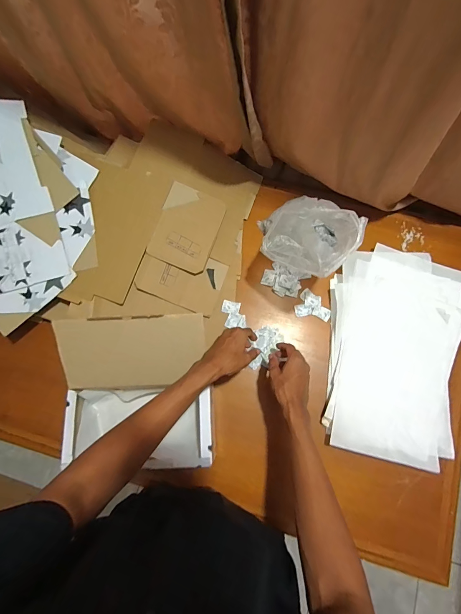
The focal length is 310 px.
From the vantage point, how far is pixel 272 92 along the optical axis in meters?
0.510

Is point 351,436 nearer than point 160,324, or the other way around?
point 160,324

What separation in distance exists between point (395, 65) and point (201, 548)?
63.5 centimetres

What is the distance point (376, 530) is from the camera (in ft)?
2.016

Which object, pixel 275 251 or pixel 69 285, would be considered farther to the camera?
pixel 69 285

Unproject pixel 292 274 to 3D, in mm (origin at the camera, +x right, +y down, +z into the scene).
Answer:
(147, -78, 730)

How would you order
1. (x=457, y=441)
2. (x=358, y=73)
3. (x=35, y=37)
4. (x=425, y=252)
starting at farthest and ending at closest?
(x=425, y=252) > (x=457, y=441) > (x=35, y=37) > (x=358, y=73)

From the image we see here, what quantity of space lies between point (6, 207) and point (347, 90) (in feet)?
2.283

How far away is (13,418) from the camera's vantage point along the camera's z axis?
0.680m

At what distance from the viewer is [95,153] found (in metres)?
0.730

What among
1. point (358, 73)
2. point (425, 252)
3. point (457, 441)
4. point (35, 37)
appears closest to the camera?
point (358, 73)

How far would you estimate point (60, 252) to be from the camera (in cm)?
66.6

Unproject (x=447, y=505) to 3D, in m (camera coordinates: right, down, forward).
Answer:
(0.434, 0.398, 0.613)

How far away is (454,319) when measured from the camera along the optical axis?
680 mm

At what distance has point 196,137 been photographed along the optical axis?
28.92 inches

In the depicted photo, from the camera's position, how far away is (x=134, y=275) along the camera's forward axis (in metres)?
0.669

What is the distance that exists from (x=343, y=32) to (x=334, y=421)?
643mm

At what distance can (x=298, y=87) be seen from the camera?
19.15 inches

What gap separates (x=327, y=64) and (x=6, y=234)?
2.243 feet

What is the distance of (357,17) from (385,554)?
89.0 centimetres

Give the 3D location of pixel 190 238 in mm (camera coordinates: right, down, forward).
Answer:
(-92, -155, 698)

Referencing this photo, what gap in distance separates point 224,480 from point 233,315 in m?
0.351

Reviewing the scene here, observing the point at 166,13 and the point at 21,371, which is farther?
the point at 21,371
